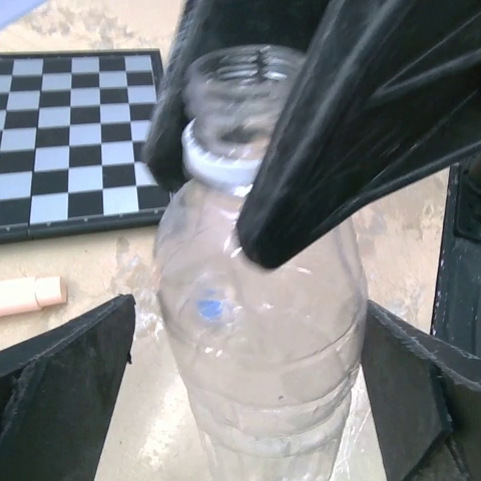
(1) With a gradient filter shading the upper part of the frame, which of the white cap at [210, 167] or the bottle at [266, 341] receives heavier shading?
Solution: The white cap.
(2) Suppose a fan blew on the checkerboard at [43, 132] from the side that faces away from the centre of the picture. Which way would it get pushed, right or left?
Solution: Right.
